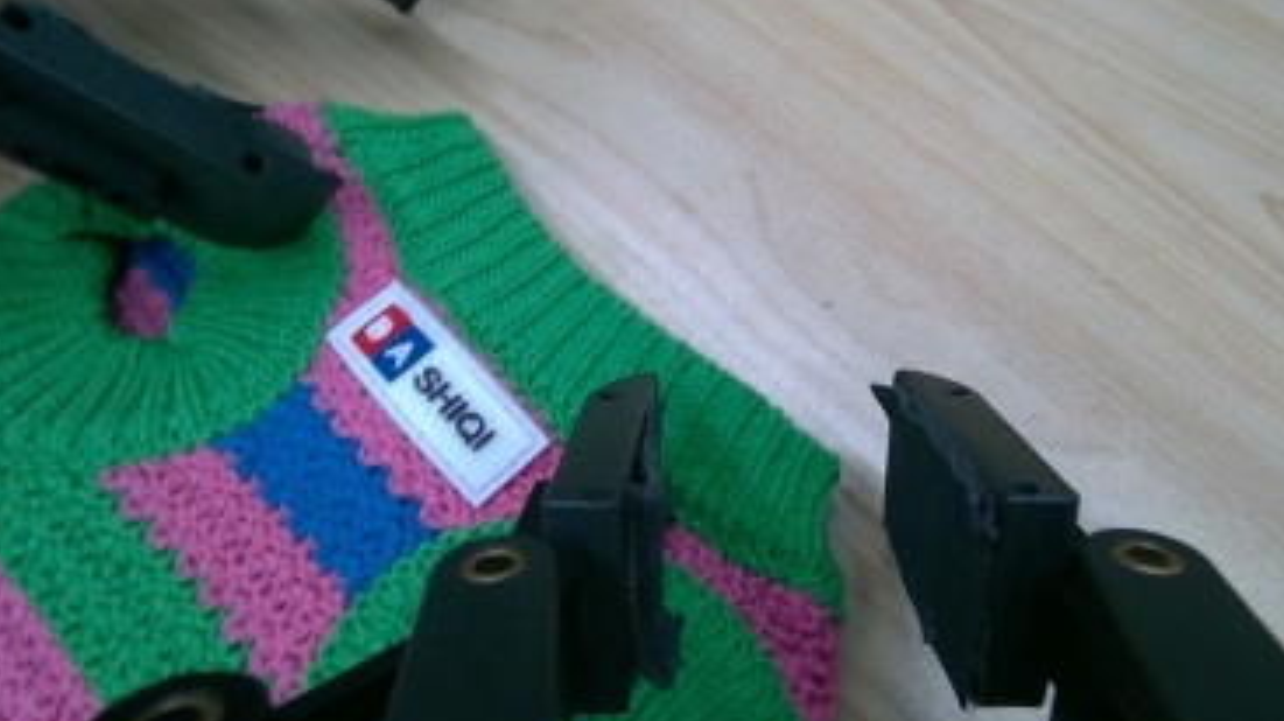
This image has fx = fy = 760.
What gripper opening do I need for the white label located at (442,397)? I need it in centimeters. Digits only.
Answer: 1.2
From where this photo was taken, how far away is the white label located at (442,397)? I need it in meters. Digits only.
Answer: 0.103
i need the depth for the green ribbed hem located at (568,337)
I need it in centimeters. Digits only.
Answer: 11.0
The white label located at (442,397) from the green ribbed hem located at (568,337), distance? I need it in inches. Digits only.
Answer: 0.8
